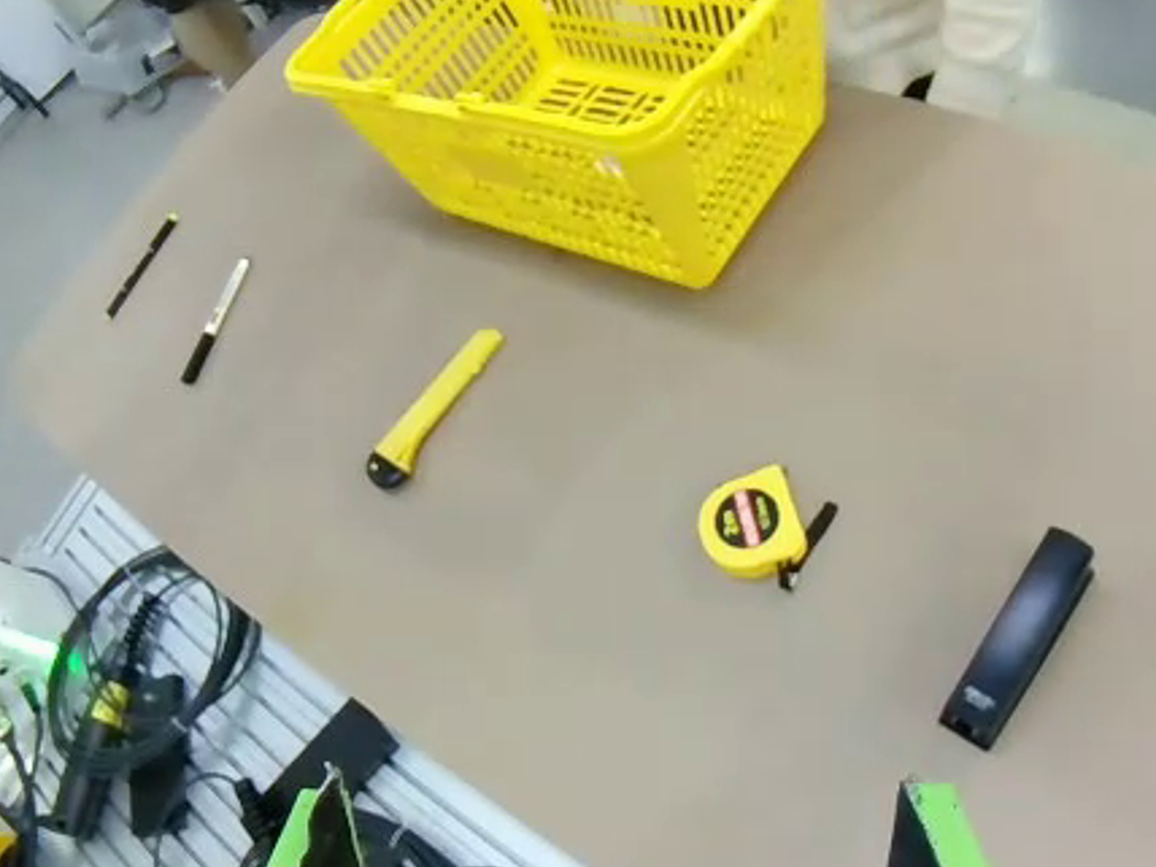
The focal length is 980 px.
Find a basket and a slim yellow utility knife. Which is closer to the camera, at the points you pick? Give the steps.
Basket: pixel (582, 63), depth ~ 80.2 cm
Slim yellow utility knife: pixel (395, 452), depth ~ 71.6 cm
Comparison: 71.6 < 80.2
Answer: slim yellow utility knife
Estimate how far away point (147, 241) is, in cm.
103.6
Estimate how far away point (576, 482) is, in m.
0.680
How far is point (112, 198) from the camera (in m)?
2.632
